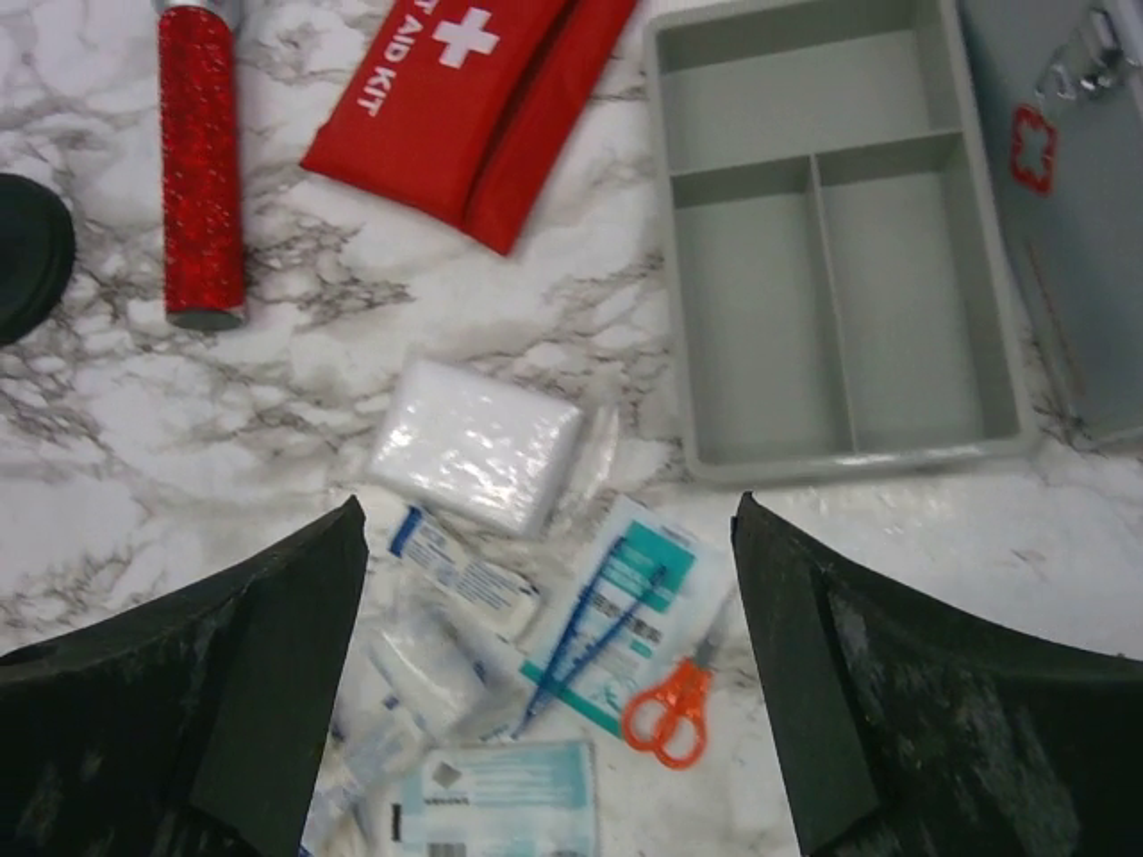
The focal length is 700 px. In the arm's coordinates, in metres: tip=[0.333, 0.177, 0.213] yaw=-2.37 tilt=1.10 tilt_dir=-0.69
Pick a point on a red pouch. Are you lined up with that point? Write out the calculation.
Red pouch: pixel (454, 116)
Spot straight below the gripper: (643, 559)
Error right in the picture ≈ -0.088 m
Error up in the picture ≈ 0.225 m
Picture right, in the arm's axes = (cos(yaw), sin(yaw)) = (cos(-2.37), sin(-2.37)) = (-0.717, -0.697)
Picture up, in the arm's axes = (-sin(yaw), cos(yaw)) = (0.697, -0.717)
Move = error right × picture right + error up × picture up = -0.088 × (-0.717, -0.697) + 0.225 × (0.697, -0.717) = (0.220, -0.100) m
Goal = tip + move = (0.333, 0.177) + (0.220, -0.100) = (0.553, 0.077) m
Distance to move = √(0.220² + (-0.100)²) = 0.242 m
Lined up (within 0.02 m)? 0.242 ≥ 0.02, so no
